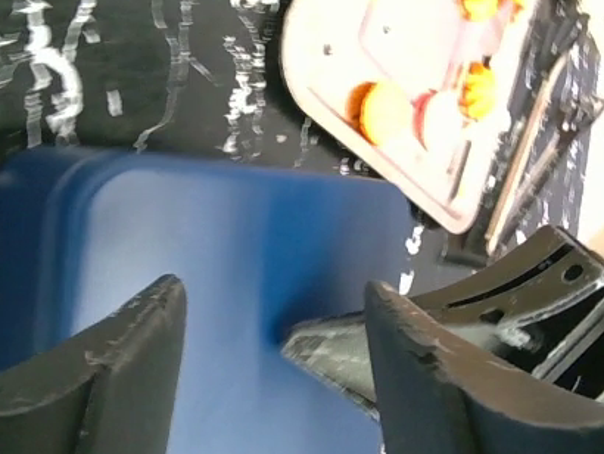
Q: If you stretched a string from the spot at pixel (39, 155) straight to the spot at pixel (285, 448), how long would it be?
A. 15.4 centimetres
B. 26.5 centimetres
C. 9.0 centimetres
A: A
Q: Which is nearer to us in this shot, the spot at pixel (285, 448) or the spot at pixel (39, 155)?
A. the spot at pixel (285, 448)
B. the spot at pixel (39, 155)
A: B
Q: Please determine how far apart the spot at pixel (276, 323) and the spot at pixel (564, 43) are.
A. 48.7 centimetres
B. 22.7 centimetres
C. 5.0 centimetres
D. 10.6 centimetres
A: A
